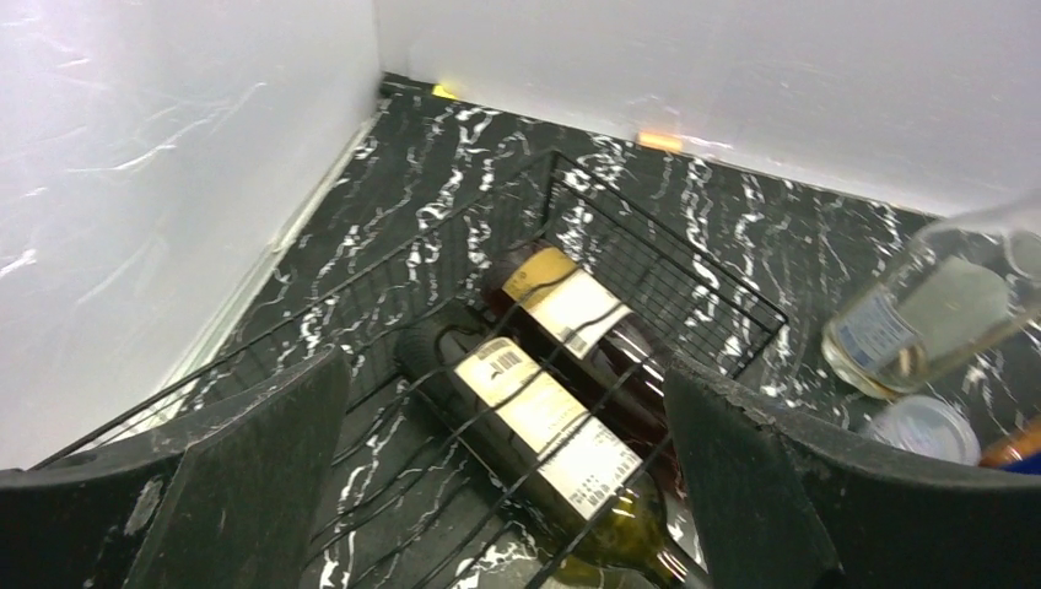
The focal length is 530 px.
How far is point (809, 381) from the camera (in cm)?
46.3
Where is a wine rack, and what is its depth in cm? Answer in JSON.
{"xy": [417, 508], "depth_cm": 37.6}
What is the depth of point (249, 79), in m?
0.446
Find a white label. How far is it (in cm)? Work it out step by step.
Location: (873, 331)
Edge pixels: (854, 307), (894, 358)
Size in pixels = sqrt((894 - 854)^2 + (358 - 307)^2) = 65 px
Physical size ≈ 4.9 cm
Depth = focal length * physical size / size in pixels = 530 * 4.9 / 65 = 40.0 cm
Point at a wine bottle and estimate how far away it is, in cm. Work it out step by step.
Location: (486, 389)
Edge pixels: (519, 491), (596, 420)
Size in pixels = sqrt((596 - 519)^2 + (491 - 420)^2) = 105 px
Physical size ≈ 6.7 cm
Depth = focal length * physical size / size in pixels = 530 * 6.7 / 105 = 33.8 cm
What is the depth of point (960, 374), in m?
0.479
